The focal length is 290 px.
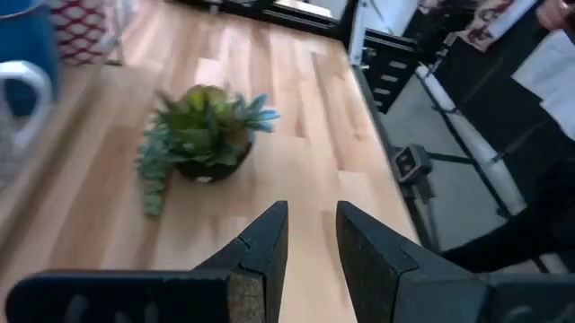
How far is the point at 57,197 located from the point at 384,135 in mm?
466

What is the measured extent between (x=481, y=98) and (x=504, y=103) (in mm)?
200

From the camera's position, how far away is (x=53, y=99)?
306 millimetres

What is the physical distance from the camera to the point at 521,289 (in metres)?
0.036

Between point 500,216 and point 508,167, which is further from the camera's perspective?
point 508,167

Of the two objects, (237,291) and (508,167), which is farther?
(508,167)

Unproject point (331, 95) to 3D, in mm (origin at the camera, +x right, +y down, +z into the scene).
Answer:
(80, -130, 549)

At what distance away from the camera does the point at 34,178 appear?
10.12 inches

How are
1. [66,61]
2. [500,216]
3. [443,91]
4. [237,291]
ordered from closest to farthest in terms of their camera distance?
[237,291], [66,61], [500,216], [443,91]

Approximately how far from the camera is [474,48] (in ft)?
7.542

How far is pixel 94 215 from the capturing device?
0.289 meters

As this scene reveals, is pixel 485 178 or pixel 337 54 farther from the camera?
pixel 485 178

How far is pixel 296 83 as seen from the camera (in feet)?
1.782

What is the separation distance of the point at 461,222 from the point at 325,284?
5.493 ft

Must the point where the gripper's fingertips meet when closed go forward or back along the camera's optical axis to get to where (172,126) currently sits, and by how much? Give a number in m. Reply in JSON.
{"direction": "forward", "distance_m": 0.172}

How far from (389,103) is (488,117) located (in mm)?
1810

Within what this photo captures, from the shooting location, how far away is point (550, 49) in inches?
70.05

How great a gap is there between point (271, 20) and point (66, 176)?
0.544 metres

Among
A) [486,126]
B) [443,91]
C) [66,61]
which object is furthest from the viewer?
[443,91]

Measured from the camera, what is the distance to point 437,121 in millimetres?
2324

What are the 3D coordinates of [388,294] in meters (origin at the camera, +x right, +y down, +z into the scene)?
(0.022, 0.029, 0.065)

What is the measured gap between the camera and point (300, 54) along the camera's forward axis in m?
0.621

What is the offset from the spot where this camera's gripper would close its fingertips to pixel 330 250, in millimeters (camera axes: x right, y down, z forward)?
(37, 81, 227)

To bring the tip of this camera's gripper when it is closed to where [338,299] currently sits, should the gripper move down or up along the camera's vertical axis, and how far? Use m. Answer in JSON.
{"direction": "down", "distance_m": 0.122}

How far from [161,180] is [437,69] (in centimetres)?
296.1

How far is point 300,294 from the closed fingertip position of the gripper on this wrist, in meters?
0.217

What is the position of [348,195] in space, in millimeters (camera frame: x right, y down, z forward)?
(80, 42, 399)
